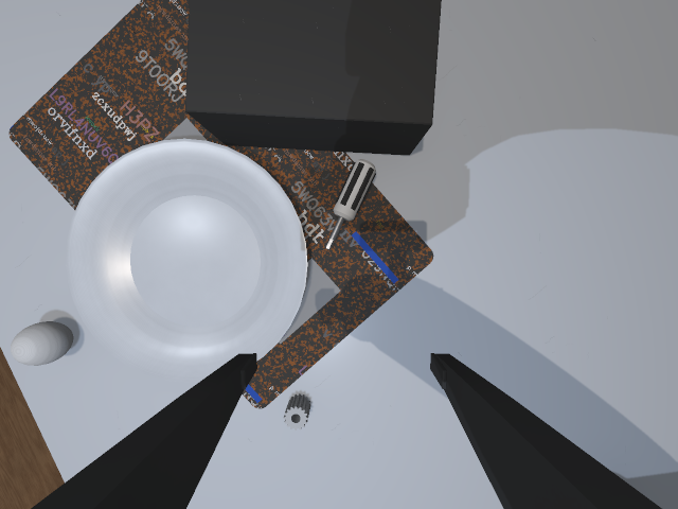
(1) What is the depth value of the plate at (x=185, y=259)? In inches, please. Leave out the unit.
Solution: 10.3
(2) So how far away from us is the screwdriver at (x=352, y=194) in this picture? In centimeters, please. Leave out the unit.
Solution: 23.8
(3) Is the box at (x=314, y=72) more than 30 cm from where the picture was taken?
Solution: No
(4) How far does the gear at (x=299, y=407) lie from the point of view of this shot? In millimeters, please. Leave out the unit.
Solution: 249
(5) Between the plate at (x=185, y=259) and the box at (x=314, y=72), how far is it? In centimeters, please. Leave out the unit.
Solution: 20.3
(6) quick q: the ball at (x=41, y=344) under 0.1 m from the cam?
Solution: No
